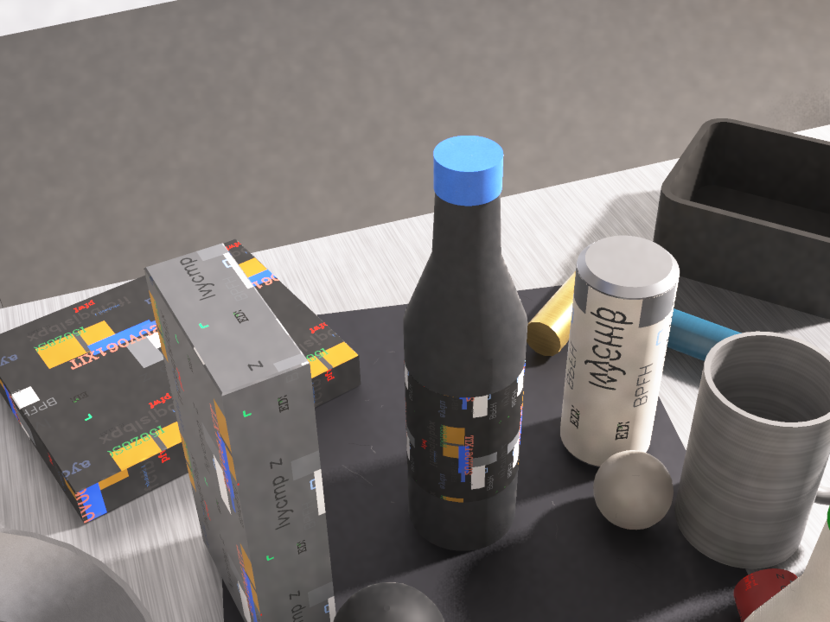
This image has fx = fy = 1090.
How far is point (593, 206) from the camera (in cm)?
84.5
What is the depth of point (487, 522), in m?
0.576
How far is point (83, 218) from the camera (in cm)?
240.2
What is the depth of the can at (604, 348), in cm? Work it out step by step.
Physical size ≈ 5.1 cm
Edge pixels: (569, 343), (664, 359)
Apparent size = √((664 - 569)² + (359 - 343)²) = 96 px
Distance from the camera = focal length × physical size / apparent size = 1090 × 5.1 / 96 = 57.9 cm
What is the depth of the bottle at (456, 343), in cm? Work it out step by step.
Physical size ≈ 5.8 cm
Edge pixels: (404, 343), (526, 343)
Apparent size = 526 - 404 = 122 px
Distance from the camera = focal length × physical size / apparent size = 1090 × 5.8 / 122 = 51.8 cm
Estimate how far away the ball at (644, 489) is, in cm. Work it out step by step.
Physical size ≈ 4.2 cm
Edge pixels: (593, 489), (673, 489)
Apparent size = 673 - 593 = 80 px
Distance from the camera = focal length × physical size / apparent size = 1090 × 4.2 / 80 = 57.2 cm
